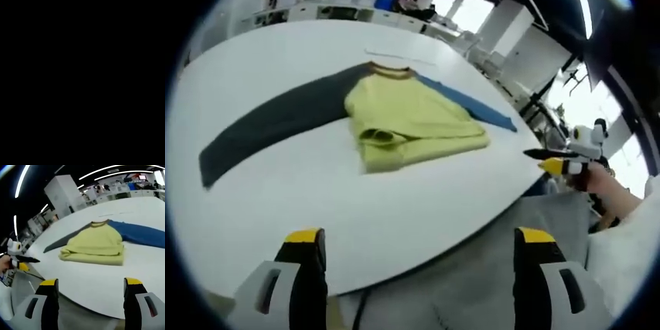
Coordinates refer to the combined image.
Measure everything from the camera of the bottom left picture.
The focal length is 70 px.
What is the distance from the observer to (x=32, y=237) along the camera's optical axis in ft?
15.239

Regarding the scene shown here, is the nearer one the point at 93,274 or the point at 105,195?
the point at 93,274

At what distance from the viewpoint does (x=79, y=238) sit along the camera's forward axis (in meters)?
0.424

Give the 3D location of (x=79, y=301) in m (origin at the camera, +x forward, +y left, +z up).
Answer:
(0.170, 0.013, -0.157)

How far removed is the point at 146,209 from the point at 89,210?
28.70 inches

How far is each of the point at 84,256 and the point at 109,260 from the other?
0.111m

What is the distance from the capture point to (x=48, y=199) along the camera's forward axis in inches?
110.47

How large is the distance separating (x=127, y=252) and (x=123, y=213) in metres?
0.368

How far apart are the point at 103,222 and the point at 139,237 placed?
0.262 meters

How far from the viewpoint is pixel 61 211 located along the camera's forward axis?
3.011 meters

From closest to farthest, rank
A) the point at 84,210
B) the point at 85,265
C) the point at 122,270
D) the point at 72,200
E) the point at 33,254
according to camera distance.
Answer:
the point at 122,270 → the point at 85,265 → the point at 33,254 → the point at 84,210 → the point at 72,200

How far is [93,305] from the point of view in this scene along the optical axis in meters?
0.144

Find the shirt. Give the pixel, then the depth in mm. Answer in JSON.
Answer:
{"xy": [97, 246], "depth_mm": 300}

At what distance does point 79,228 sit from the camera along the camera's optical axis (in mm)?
555

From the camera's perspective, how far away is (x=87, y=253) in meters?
0.299

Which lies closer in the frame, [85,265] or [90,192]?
[85,265]

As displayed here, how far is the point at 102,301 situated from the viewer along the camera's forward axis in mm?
143

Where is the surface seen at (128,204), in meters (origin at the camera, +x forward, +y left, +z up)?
(0.513, -0.426, 0.424)
